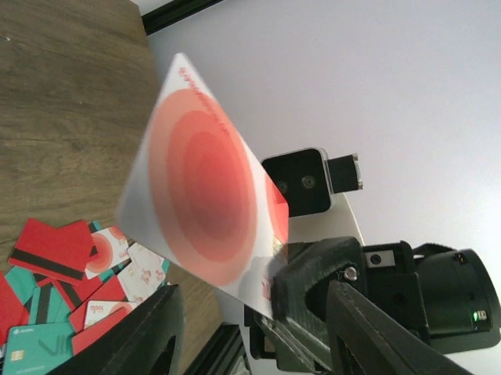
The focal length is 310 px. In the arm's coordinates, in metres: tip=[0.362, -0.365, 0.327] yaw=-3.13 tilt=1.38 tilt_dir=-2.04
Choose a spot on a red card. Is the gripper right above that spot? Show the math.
Red card: at (89, 335)
Where the gripper would land: (252, 302)
Gap right in the picture ≈ 0.205 m, after correcting for the viewing angle (in raw pixels, the point is left of the landing spot)
Gap up in the picture ≈ 0.045 m, after correcting for the viewing angle (in raw pixels, the point is below the landing spot)
Picture right, in the arm's axes = (cos(yaw), sin(yaw)) = (cos(-3.13), sin(-3.13)) = (-1.000, -0.012)
Picture up, in the arm's axes = (-sin(yaw), cos(yaw)) = (0.012, -1.000)
Move = gap right × picture right + gap up × picture up = 0.205 × (-1.000, -0.012) + 0.045 × (0.012, -1.000) = (-0.204, -0.047) m
Target = tip + move = (0.362, -0.365) + (-0.204, -0.047) = (0.158, -0.412) m
Distance to move = √((-0.204)² + (-0.047)²) = 0.209 m
Lined up (within 0.02 m)? 0.209 ≥ 0.02, so no
